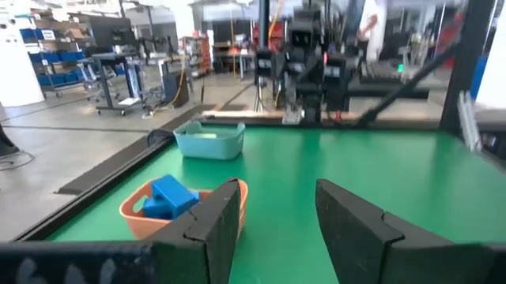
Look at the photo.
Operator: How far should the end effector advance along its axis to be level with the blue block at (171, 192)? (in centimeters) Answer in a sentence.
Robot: Depth-wise, along the approach, the blue block at (171, 192) lies in front of the fingers by 20.1 cm.
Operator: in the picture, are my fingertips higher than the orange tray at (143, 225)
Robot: Yes.
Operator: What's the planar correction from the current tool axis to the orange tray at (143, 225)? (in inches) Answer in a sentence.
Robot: To line the gripper up with the orange tray at (143, 225) in its own frame, it should move 5.9 in to the left and 5.8 in down.
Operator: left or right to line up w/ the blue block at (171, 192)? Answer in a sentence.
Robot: The lateral correction needed for the blue block at (171, 192) is to the left.
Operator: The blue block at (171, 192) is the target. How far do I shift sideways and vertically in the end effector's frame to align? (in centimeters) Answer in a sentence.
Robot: To line the gripper up with the blue block at (171, 192) in its own frame, it should move 12.3 cm to the left and 12.1 cm down.
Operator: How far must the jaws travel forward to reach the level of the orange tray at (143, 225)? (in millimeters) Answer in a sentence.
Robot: Counting only the direction the gripper points, the orange tray at (143, 225) is ahead of the jaw tips by 166 mm.
